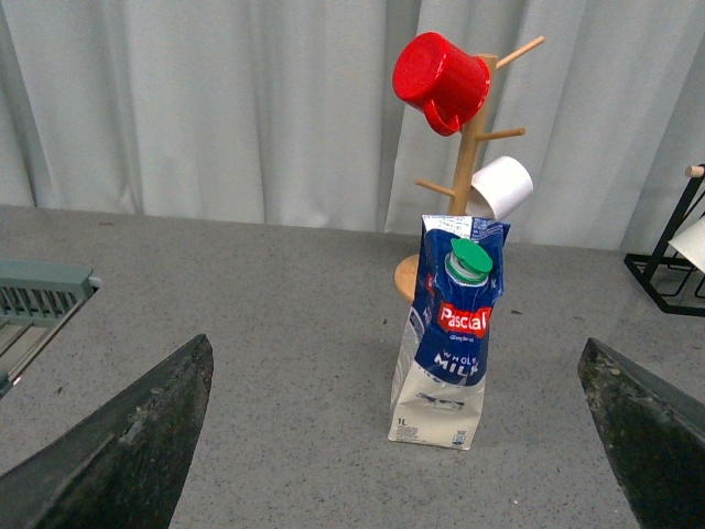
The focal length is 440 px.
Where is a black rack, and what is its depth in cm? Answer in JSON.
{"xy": [644, 267], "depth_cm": 67.1}
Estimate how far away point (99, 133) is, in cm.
66.3
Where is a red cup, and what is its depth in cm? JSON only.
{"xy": [444, 82], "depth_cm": 40.0}
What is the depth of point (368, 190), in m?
0.681
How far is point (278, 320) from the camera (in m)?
0.527
